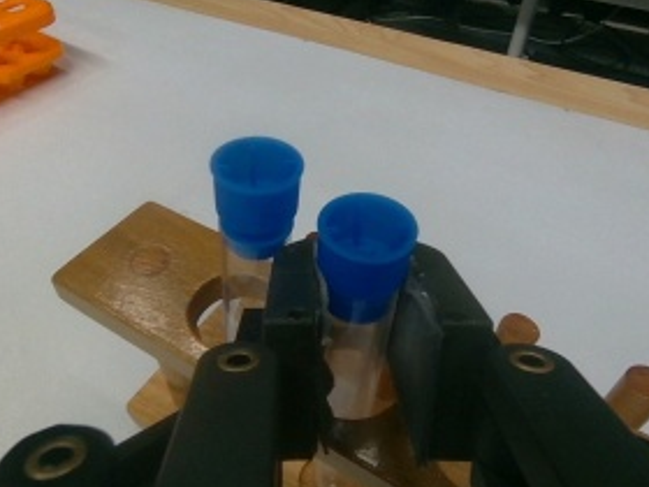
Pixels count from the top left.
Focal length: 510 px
(1) Which of pixel (x=300, y=142) and the wooden rack at (x=142, y=284) is at the greater distance from the camera?
A) the wooden rack at (x=142, y=284)
B) pixel (x=300, y=142)
Solution: B
(2) closest to cam between pixel (x=606, y=179) and the blue-capped test tube at (x=365, y=284)?
A) pixel (x=606, y=179)
B) the blue-capped test tube at (x=365, y=284)
Solution: B
(3) What distance is pixel (x=587, y=52) from the camera at?
A) 507.0 cm
B) 297.9 cm
C) 862.7 cm
D) 175.1 cm
Solution: D
